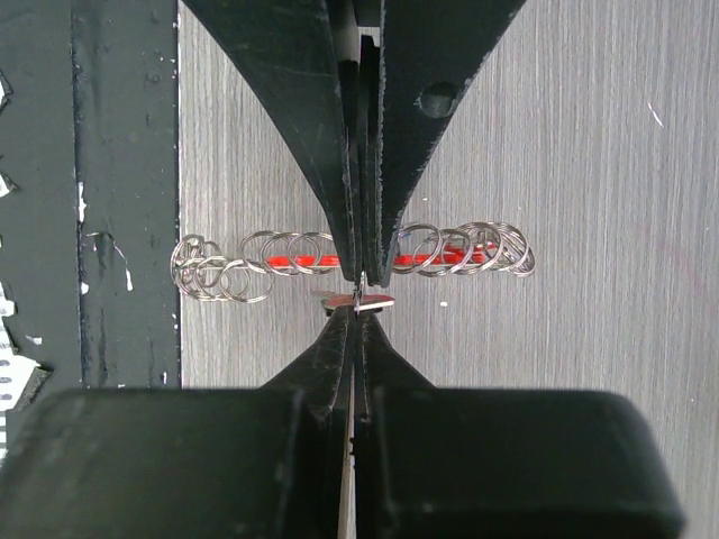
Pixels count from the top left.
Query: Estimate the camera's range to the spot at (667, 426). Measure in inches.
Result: Around 15.4 in.
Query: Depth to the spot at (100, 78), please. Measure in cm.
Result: Estimated at 27.3 cm.
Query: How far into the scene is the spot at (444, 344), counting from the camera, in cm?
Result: I'd say 33.8 cm.
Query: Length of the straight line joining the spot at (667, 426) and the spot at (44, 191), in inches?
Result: The distance is about 20.6 in.
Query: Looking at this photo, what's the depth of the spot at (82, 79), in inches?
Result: Approximately 10.7 in.
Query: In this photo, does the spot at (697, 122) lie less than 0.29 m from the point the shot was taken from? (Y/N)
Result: N
